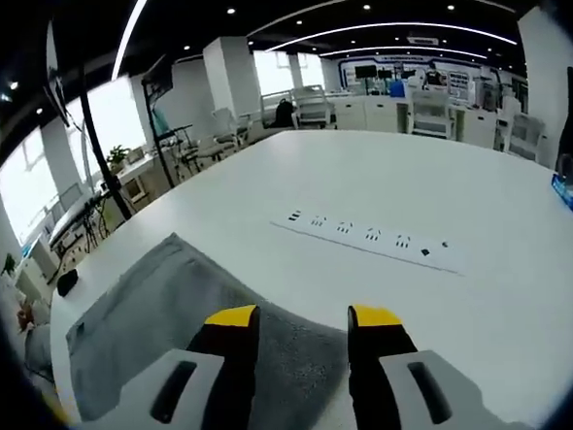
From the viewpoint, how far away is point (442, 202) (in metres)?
0.272

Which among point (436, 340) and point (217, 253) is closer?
point (436, 340)

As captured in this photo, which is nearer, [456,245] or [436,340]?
[436,340]

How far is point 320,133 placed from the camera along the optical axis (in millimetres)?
777

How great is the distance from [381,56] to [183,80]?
5.686 metres

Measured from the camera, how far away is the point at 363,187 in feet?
1.175

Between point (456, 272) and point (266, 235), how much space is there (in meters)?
0.263

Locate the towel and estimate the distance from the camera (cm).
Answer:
[160,314], 20.3 cm

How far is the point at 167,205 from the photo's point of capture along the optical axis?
0.500m

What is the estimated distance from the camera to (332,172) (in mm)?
440

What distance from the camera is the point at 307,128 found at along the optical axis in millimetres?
2511

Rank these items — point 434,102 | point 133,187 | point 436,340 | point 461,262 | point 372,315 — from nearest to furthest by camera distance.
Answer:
point 372,315
point 436,340
point 461,262
point 434,102
point 133,187

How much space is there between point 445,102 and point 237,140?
2.906 meters

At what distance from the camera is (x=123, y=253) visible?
13.60 inches

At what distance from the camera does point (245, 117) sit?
11.120 feet

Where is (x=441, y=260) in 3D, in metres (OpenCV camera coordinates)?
(0.182, 0.054, 0.188)

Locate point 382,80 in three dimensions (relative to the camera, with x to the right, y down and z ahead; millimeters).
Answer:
(2454, -3571, 4119)

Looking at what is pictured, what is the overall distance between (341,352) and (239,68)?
4740mm

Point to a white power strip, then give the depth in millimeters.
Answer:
[364, 239], 252 millimeters
